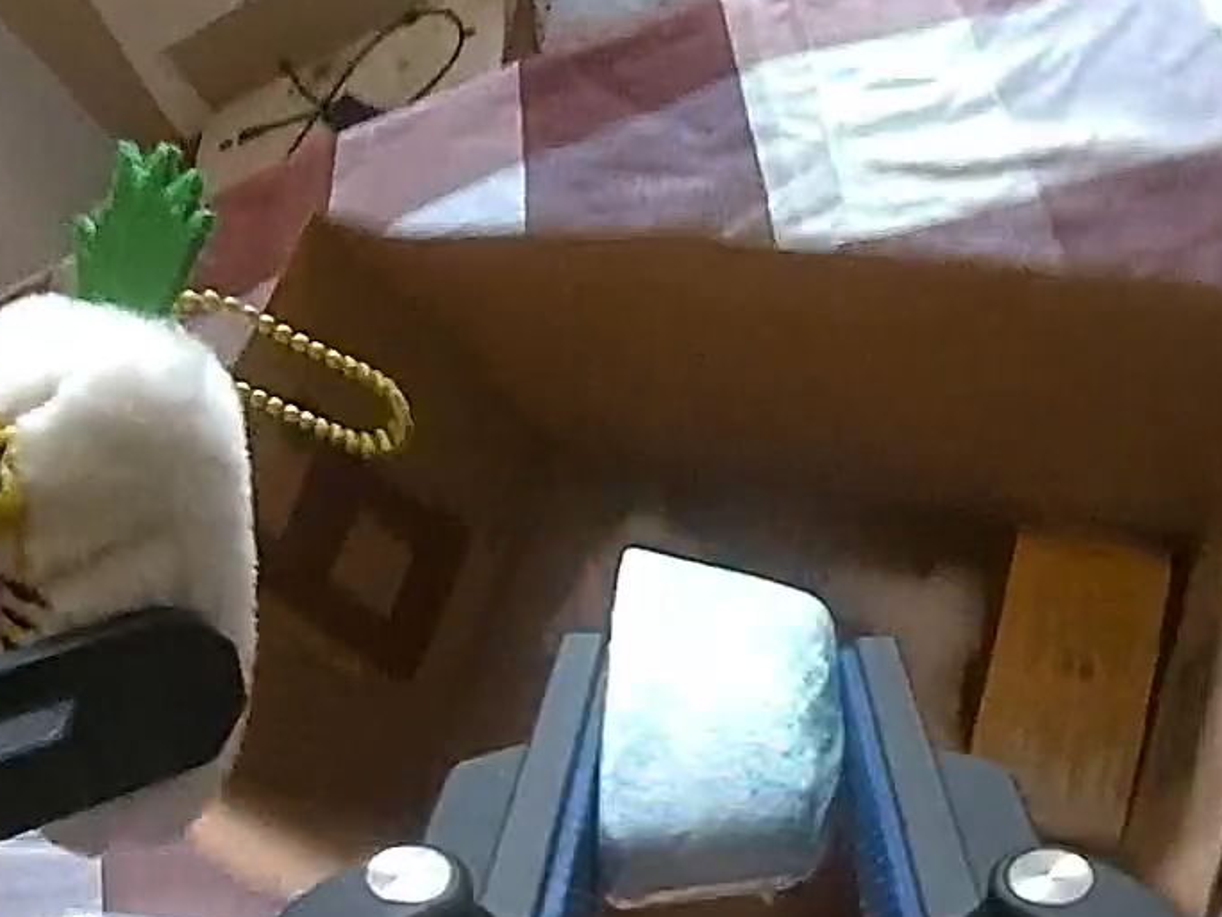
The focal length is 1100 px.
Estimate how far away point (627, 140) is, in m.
0.48
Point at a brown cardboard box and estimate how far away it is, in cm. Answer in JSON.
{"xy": [581, 385], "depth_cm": 29.7}
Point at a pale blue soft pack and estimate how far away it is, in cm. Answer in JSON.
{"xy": [720, 764], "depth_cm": 10.1}
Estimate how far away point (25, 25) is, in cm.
112.2
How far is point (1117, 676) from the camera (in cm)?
27.0
